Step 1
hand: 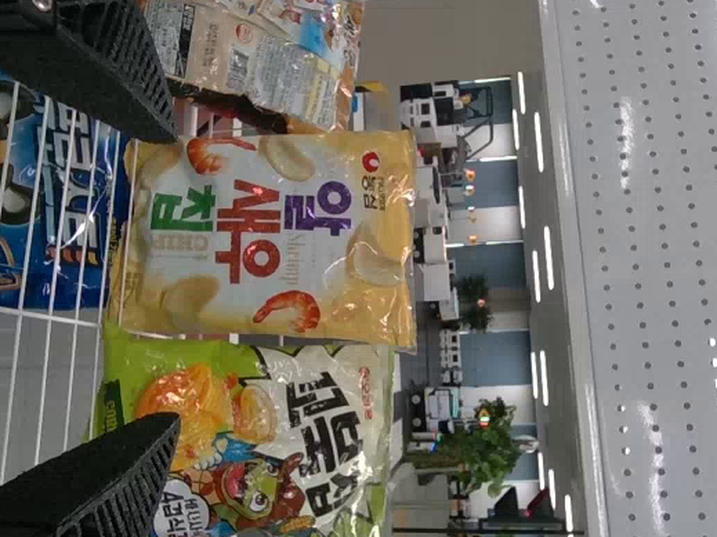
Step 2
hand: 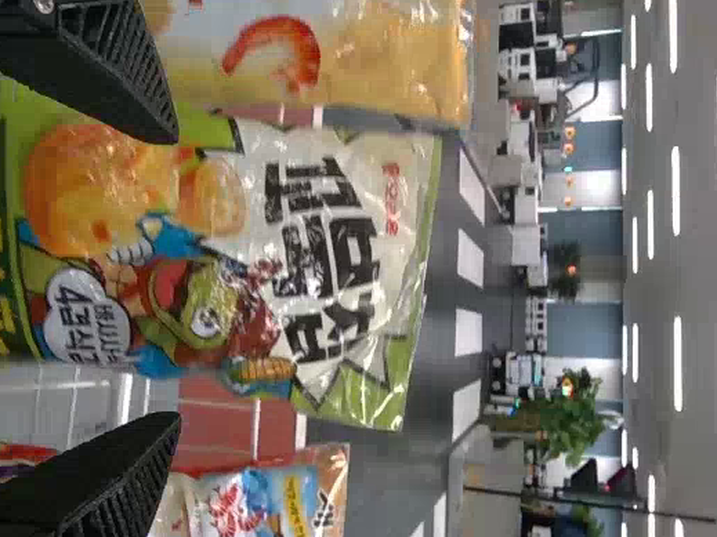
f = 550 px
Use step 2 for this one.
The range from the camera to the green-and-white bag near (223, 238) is 26.2 cm.
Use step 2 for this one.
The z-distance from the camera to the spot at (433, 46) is 27.2 cm.
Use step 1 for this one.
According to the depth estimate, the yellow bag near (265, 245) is 42.1 cm from the camera.
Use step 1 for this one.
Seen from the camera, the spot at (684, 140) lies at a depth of 43.9 cm.
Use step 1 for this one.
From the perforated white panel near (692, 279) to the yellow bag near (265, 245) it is 33.7 cm.
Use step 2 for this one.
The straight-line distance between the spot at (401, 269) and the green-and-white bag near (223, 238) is 9.2 cm.
